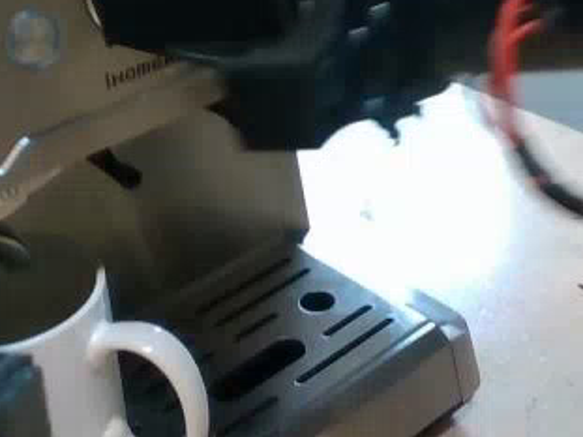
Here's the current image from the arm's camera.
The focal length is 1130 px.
the point at (284, 256)/the point at (180, 422) closer to camera ... the point at (180, 422)
estimated depth of the white mug @ (94, 394) ... 0.460 m
depth reading for the point at (12, 57) ... 0.358 m
depth of the point at (227, 430) ... 0.517 m
depth of the point at (523, 19) ... 0.246 m
